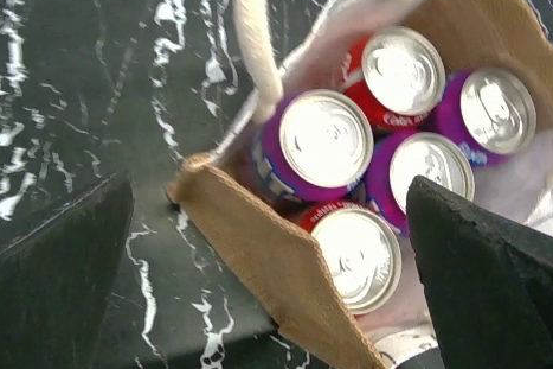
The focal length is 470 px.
Question: How much jaw opening does the purple can at [484, 113] require (millimetres)?
Answer: approximately 60 millimeters

Question: Quick check: how far is the beverage at [392, 76] from the purple can at [484, 113] (millimetres)?
Answer: approximately 63 millimeters

Question: the depth at the purple can at [484, 113] (millimetres)?
Answer: approximately 281 millimeters

Question: What depth would a depth sensor at the camera report for the beverage at [392, 76] (millimetres)?
Answer: approximately 272 millimeters

